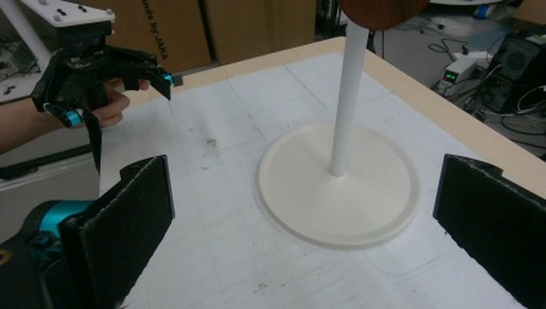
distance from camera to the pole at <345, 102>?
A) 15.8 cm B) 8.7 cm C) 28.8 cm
C
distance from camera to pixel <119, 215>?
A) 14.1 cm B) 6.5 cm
B
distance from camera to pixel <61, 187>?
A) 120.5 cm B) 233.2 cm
A
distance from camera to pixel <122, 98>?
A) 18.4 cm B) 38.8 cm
B
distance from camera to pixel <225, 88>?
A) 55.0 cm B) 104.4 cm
A
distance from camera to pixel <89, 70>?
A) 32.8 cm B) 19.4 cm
A
